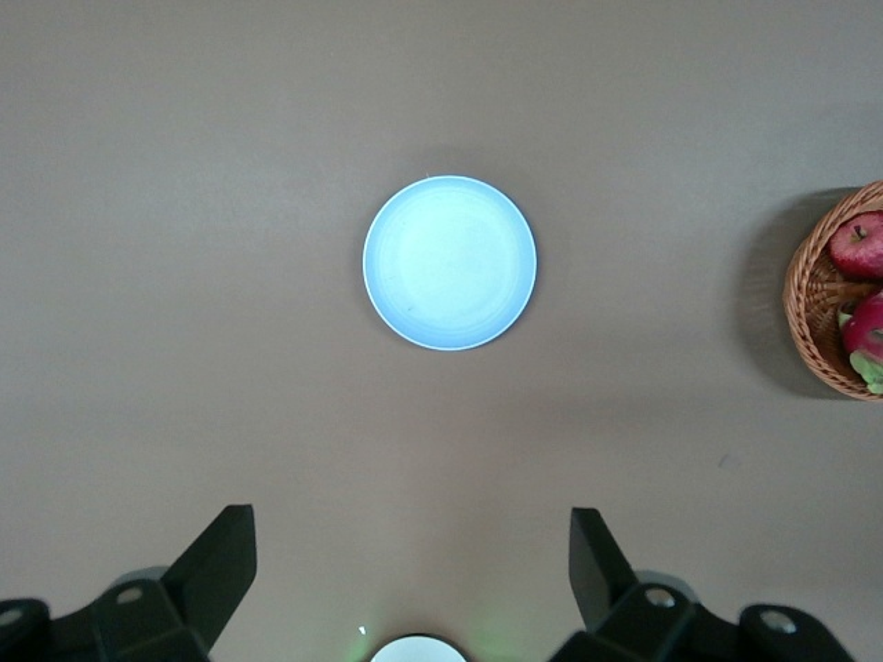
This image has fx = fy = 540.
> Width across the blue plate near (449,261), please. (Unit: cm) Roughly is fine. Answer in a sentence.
The blue plate near (449,261) has a width of 20 cm.
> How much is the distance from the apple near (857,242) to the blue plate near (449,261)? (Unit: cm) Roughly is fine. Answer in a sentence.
As the crow flies, the apple near (857,242) to the blue plate near (449,261) is 44 cm.
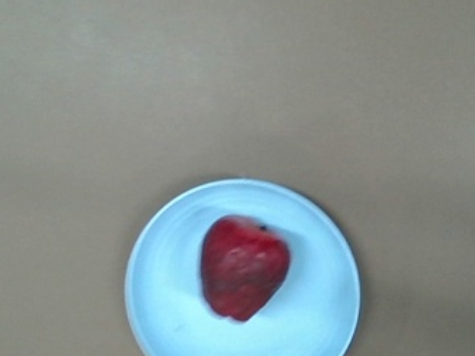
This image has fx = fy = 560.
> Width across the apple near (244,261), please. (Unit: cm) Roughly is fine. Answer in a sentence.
The apple near (244,261) has a width of 7 cm.
